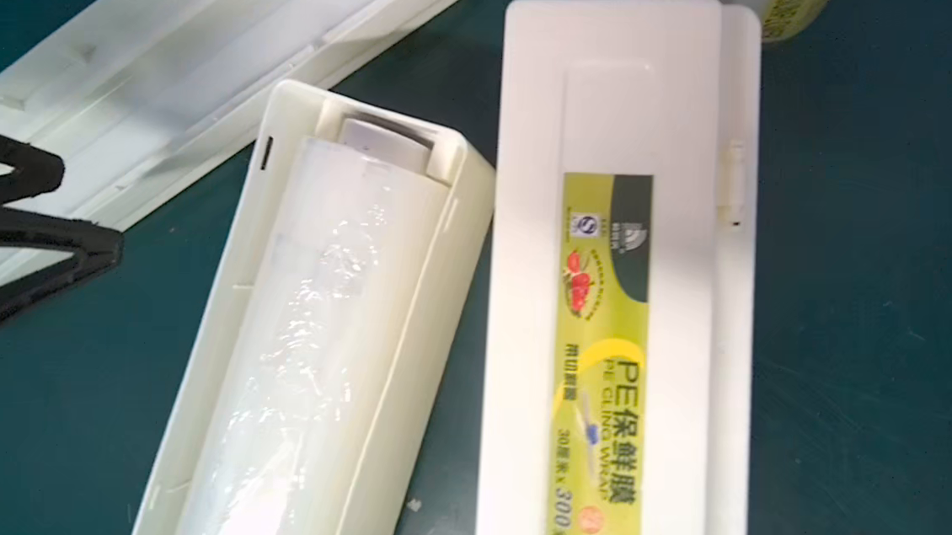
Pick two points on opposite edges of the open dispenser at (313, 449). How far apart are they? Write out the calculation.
Actual size: about 10.1 cm
Endpoints: (174, 405), (410, 480)
Size in the image = sqrt((410 - 174)^2 + (480 - 405)^2) = 248 px
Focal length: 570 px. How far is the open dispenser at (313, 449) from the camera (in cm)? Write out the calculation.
Depth = focal length * actual size / size in the image = 570 * 10.1 / 248 = 23.2 cm
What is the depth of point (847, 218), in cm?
25.9
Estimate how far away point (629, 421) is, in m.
0.178
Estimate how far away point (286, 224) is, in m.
0.226
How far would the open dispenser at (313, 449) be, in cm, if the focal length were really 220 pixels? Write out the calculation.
Depth = focal length * actual size / size in the image = 220 * 10.1 / 248 = 9.0 cm
